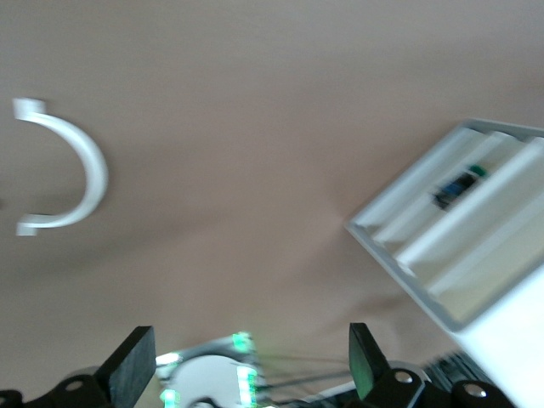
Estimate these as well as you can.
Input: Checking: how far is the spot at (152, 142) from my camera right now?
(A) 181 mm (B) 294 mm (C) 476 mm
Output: C
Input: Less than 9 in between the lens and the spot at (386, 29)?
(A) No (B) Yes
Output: A
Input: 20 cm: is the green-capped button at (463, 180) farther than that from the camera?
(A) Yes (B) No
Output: A
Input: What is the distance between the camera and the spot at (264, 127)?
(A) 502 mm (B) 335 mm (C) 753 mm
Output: A
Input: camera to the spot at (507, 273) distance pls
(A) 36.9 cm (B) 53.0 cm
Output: A
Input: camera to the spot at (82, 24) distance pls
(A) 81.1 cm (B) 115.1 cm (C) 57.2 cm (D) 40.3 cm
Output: D
